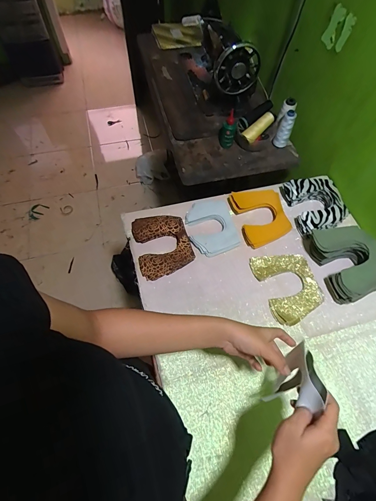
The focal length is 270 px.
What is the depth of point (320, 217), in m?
0.71
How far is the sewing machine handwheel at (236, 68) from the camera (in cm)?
79.5
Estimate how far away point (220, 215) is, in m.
0.70
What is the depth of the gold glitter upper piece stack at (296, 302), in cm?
64.7
